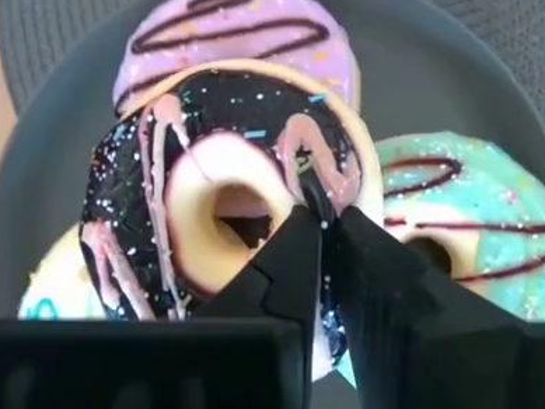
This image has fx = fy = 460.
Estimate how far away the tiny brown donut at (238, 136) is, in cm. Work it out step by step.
True size ≈ 7.2 cm
Edge pixels: (83, 244), (353, 111)
Size in pixels = √((353 - 83)² + (244 - 111)²) = 301 px
Distance = focal length × true size / size in pixels = 460 × 7.2 / 301 = 11.0 cm
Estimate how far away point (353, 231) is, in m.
0.091
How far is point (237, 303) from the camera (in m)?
0.063
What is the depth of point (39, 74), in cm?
18.6
